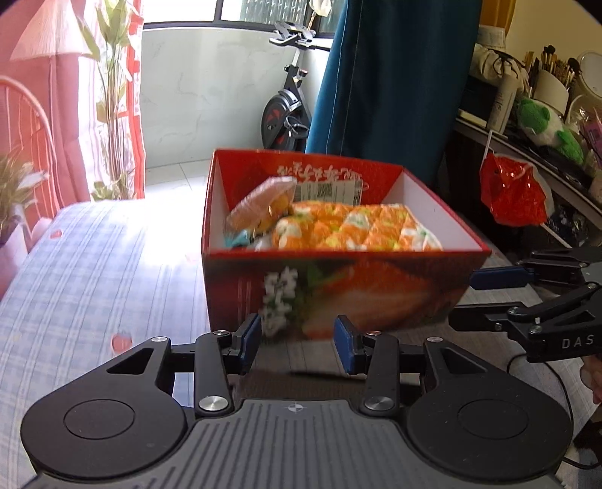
Question: Find the distance between the red box @ (339, 297) and the camera.
[A] 255 mm [B] 527 mm
Answer: [A] 255 mm

Question: Which lies at the greater depth: the spot at (252, 132) or the orange floral quilted cloth @ (358, 229)?
[A] the orange floral quilted cloth @ (358, 229) [B] the spot at (252, 132)
Answer: [B] the spot at (252, 132)

Question: Which sits closer to the camera, the spot at (263, 66) or the wrapped bun @ (260, 205), in this frame?
[A] the spot at (263, 66) [B] the wrapped bun @ (260, 205)
Answer: [B] the wrapped bun @ (260, 205)

Question: Looking at this photo, would you say the spot at (190, 224) is nearer to the camera than the spot at (246, 119)?
[A] No [B] Yes
Answer: [B] Yes

Question: Please report the distance between the lens and the spot at (160, 178).
[A] 1648 mm [B] 3225 mm
Answer: [A] 1648 mm

Question: How far into the scene is the spot at (503, 282), counting from the camera?
[A] 190 mm [B] 319 mm
Answer: [A] 190 mm

Question: the depth at the spot at (244, 121)?
[A] 1918 mm [B] 898 mm
Answer: [A] 1918 mm

